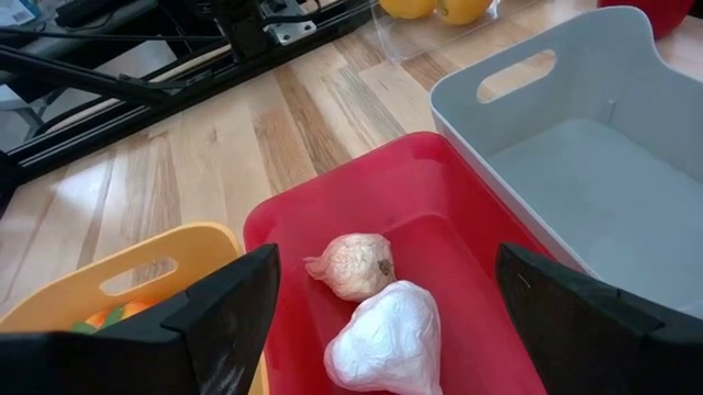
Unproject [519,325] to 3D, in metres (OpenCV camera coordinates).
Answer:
(0.043, 0.033, 0.094)

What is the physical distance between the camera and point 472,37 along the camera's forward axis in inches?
15.09

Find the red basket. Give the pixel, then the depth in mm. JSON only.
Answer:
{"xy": [292, 237], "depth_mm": 228}

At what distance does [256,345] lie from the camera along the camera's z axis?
3.40 inches

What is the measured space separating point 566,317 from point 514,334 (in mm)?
129

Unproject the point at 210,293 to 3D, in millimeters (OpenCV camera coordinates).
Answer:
(-29, 19, 71)

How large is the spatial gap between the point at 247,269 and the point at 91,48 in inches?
28.29

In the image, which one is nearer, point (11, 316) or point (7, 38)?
point (11, 316)

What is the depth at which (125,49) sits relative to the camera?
617 mm

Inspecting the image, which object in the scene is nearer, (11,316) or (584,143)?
(11,316)

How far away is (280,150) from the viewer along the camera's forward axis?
349 millimetres

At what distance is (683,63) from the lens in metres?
0.279

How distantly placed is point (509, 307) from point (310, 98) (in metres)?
0.342

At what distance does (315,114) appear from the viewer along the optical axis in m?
0.372

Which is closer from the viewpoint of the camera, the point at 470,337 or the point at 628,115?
the point at 470,337

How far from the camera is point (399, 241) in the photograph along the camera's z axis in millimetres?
244

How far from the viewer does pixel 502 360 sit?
18.3cm

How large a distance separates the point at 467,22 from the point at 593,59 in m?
0.193
